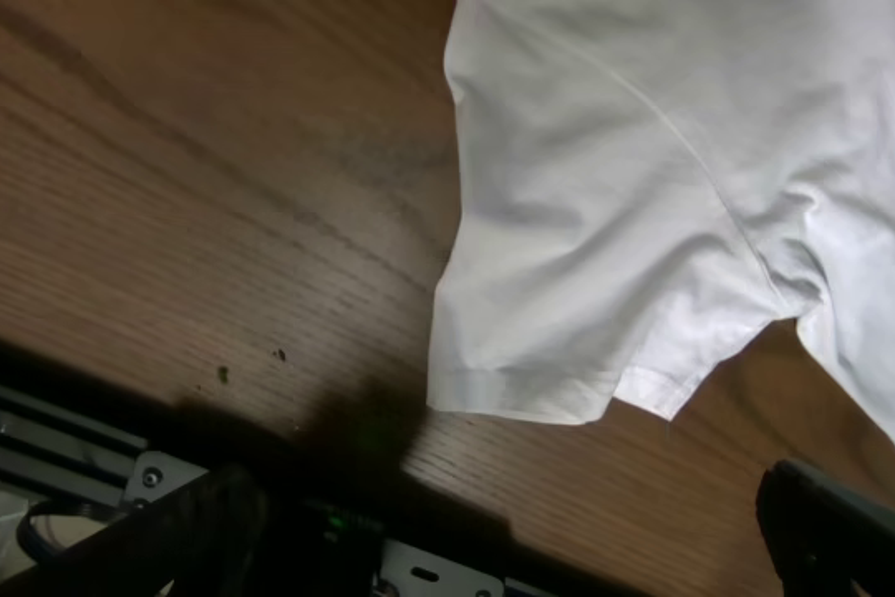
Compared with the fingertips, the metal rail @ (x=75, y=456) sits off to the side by 22.4 centimetres to the left.
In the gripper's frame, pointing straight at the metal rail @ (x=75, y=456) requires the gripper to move down.
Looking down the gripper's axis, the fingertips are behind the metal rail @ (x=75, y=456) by 13.9 centimetres.
